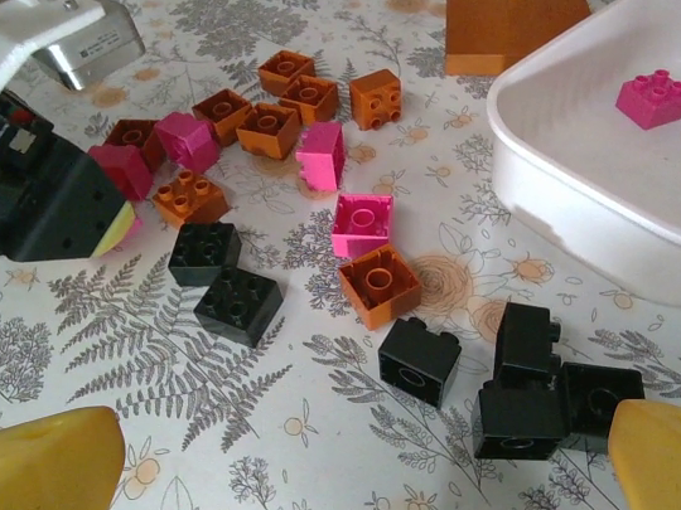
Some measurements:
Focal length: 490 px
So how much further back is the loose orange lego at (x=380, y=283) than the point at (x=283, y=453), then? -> The loose orange lego at (x=380, y=283) is 1.4 inches farther back.
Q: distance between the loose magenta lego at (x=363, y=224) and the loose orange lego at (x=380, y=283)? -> Approximately 1.6 inches.
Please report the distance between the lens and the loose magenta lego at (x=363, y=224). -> It's about 11.1 inches away.
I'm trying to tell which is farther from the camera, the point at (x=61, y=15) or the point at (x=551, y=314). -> That's the point at (x=551, y=314).
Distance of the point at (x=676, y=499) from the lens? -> It's 3.0 inches away.
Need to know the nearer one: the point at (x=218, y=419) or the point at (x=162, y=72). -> The point at (x=218, y=419) is nearer the lens.
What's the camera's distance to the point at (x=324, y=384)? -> The depth is 9.5 inches.
